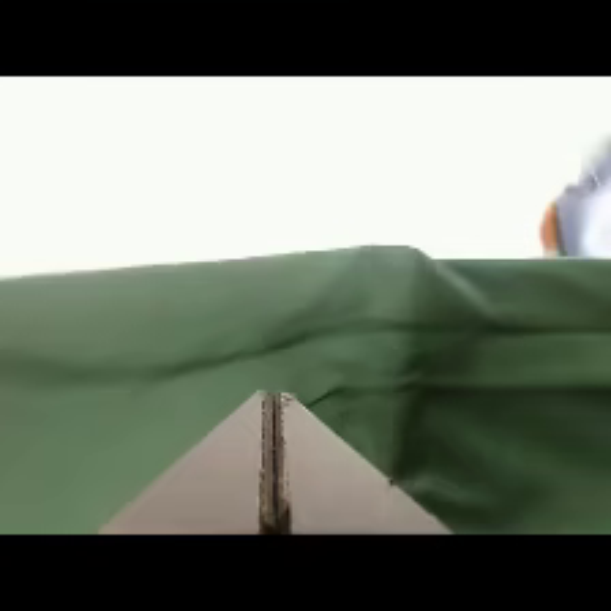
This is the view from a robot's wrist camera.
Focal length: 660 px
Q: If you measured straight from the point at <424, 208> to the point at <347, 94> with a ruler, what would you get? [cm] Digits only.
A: 8.9
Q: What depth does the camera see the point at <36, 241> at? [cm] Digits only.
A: 24.7
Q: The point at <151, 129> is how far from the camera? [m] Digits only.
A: 0.272
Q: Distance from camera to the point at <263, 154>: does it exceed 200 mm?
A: Yes.
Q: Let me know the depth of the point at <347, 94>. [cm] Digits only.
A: 34.0
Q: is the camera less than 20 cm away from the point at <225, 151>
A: No.
